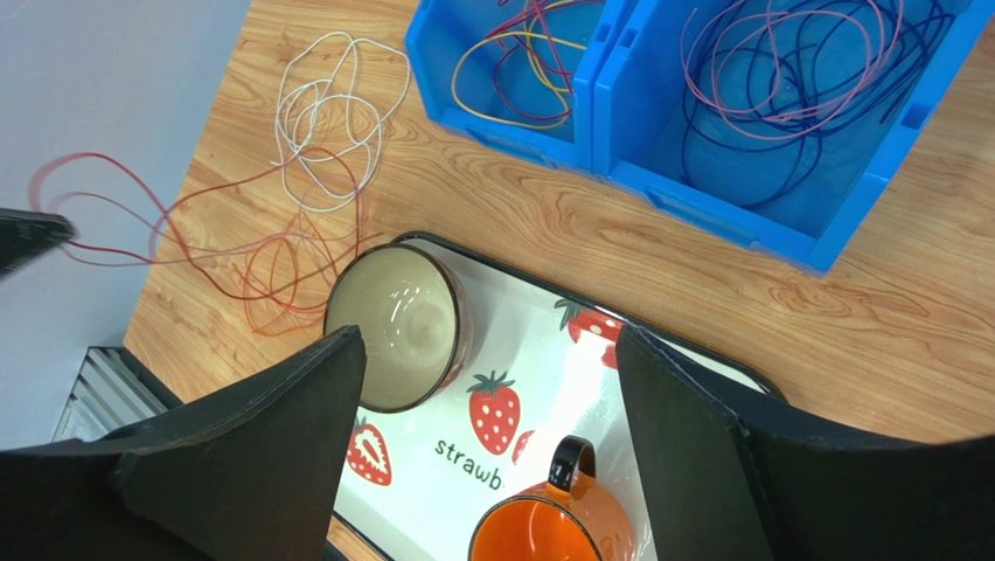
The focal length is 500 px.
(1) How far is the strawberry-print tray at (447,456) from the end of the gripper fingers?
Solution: 304 mm
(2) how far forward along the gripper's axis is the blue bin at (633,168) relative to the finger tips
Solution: 182 mm
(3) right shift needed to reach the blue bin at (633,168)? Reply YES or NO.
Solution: YES
